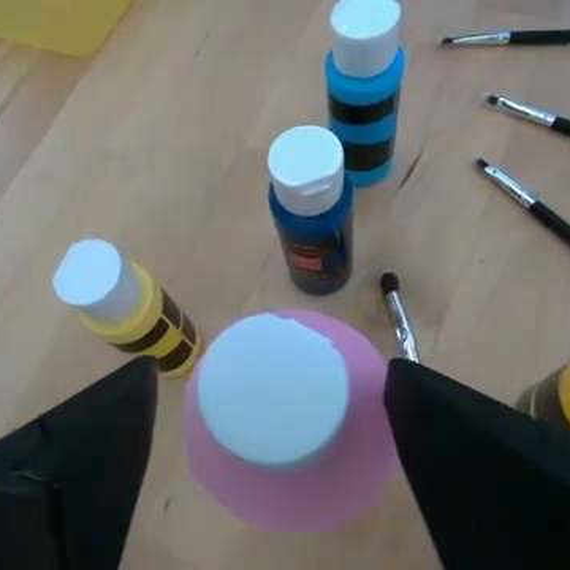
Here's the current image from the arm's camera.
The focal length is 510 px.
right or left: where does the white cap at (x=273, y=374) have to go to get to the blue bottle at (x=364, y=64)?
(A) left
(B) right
(B) right

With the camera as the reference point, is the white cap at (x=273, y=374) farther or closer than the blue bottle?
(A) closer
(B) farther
(A) closer

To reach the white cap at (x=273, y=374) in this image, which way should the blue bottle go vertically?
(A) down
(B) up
(A) down

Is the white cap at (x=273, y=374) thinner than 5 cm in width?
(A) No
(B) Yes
(B) Yes

